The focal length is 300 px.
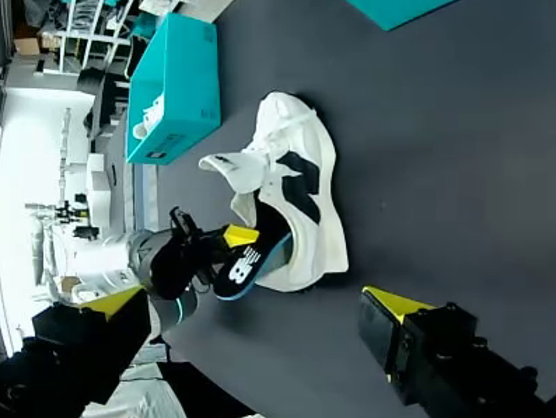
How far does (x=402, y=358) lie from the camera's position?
73mm

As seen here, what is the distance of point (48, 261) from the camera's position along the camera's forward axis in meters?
1.944

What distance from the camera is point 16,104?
10.388 ft

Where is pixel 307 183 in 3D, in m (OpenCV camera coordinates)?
(0.038, -0.033, 0.373)

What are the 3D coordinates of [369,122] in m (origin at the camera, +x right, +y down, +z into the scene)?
(0.118, -0.108, 0.353)

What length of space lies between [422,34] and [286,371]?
1.853 feet

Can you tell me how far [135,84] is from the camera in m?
0.834

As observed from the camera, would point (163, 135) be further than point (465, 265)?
Yes

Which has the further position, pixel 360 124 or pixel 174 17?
pixel 174 17

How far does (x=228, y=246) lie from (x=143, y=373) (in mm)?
1155

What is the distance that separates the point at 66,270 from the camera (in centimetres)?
354.8

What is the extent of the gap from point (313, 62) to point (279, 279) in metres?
0.325

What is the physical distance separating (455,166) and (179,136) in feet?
1.962

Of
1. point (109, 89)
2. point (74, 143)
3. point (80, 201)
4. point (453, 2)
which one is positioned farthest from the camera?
point (74, 143)

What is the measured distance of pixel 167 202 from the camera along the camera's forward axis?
0.910 metres

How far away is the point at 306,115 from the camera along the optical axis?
0.387 metres

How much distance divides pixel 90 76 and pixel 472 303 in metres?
5.132

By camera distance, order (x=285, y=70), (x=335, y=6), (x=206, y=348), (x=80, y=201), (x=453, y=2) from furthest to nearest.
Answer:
(x=80, y=201)
(x=206, y=348)
(x=285, y=70)
(x=335, y=6)
(x=453, y=2)

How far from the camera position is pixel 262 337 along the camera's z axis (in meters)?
0.535

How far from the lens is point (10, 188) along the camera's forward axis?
3073 mm

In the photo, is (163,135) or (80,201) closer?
(163,135)

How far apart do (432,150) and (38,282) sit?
1.825 m

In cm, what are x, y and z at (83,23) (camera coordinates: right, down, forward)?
(-251.8, -239.1, 263.5)
